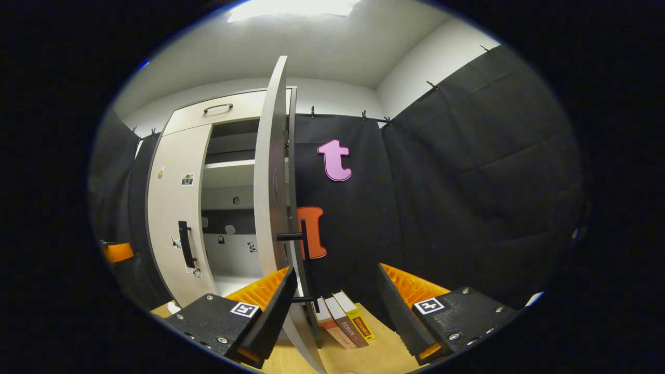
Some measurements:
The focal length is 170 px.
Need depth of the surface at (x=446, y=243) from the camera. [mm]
Its depth is about 644 mm.
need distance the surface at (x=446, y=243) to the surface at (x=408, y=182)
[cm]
Roughly 47.5 cm in a straight line.
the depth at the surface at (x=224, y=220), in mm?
Approximately 629 mm.
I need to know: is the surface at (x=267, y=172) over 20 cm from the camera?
no
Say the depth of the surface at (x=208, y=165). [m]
It's about 0.397 m away.
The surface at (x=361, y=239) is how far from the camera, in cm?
It's roughly 88.9 cm from the lens.
